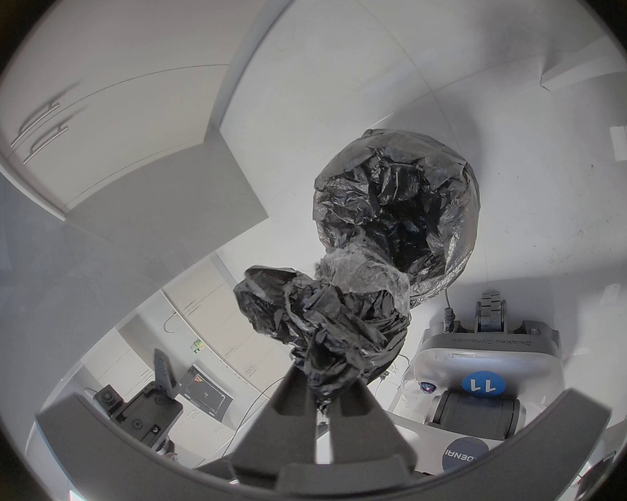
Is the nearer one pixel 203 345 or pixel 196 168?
pixel 196 168

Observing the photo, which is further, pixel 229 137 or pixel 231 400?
pixel 231 400

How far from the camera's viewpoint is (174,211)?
58.7 cm

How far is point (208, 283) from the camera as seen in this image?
1896 mm

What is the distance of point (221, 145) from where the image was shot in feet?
2.363

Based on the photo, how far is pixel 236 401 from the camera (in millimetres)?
2138

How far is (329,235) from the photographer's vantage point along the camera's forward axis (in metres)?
0.301

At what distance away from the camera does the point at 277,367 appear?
7.416ft

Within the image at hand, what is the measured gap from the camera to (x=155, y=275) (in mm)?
523

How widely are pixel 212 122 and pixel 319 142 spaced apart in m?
0.566

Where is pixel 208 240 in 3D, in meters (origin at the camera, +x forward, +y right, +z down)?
(0.662, -0.423, -0.042)

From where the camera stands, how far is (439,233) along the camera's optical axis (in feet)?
0.581

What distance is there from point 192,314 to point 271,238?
159.7cm

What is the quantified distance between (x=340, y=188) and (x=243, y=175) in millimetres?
709

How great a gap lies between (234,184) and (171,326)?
2.180 meters

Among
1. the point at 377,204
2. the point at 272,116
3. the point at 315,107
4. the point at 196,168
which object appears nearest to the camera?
the point at 377,204

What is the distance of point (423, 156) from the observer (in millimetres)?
147

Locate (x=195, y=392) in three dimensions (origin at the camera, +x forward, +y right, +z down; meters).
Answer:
(1.786, -1.646, 1.938)

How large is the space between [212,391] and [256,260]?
2.319m

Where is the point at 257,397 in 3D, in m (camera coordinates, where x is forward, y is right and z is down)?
(2.324, -0.939, 2.386)

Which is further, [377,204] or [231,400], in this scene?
[231,400]

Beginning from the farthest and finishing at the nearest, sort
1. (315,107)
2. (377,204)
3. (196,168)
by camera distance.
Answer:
(196,168) → (315,107) → (377,204)

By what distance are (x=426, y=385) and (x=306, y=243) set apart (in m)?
0.652
